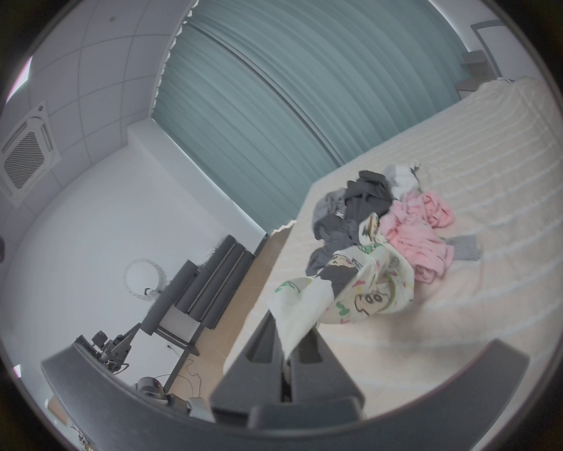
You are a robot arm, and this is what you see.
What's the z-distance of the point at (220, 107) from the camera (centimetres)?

135.5cm

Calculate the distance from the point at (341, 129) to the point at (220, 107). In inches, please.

51.7in

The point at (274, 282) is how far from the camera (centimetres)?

67.9cm

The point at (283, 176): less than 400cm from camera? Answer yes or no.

Yes

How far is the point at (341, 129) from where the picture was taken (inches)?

45.8in

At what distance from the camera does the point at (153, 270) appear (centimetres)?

155.5cm

